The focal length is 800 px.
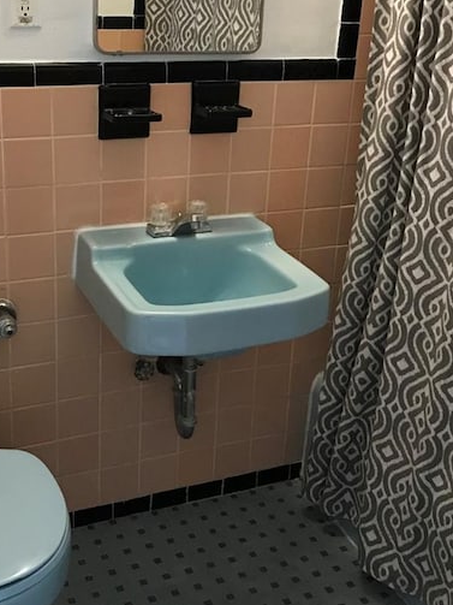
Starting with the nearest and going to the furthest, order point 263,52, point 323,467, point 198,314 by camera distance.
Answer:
1. point 198,314
2. point 263,52
3. point 323,467

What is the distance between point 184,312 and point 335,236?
0.74 meters

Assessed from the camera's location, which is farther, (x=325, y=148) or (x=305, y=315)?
(x=325, y=148)

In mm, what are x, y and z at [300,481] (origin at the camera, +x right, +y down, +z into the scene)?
(213, 514, 2375)

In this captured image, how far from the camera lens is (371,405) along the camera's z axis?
203 cm

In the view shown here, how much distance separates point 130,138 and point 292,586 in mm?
1151

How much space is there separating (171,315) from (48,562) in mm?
486

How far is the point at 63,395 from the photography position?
1.97 meters

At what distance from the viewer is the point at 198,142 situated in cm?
187

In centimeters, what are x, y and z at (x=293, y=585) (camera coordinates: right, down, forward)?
(16, 69, 203)

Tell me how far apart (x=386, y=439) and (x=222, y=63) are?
0.95 meters

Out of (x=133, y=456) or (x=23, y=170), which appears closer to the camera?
(x=23, y=170)

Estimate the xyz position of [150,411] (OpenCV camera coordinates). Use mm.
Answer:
(-199, 285, 2116)

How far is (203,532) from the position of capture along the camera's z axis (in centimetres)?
219

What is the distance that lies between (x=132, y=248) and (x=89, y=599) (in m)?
0.84

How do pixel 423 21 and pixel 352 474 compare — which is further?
pixel 352 474

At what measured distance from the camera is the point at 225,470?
2.31 meters

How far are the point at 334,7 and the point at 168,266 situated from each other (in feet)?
2.41

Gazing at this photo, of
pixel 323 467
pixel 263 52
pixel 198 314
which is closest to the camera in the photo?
pixel 198 314

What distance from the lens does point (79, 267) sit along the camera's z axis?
184 centimetres

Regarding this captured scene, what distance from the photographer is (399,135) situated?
1.78m

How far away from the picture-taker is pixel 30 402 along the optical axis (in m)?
1.94

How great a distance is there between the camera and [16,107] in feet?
5.40
